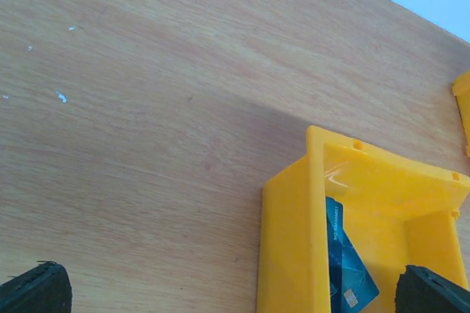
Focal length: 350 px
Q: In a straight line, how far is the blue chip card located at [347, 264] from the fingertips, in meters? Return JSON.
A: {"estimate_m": 0.183}
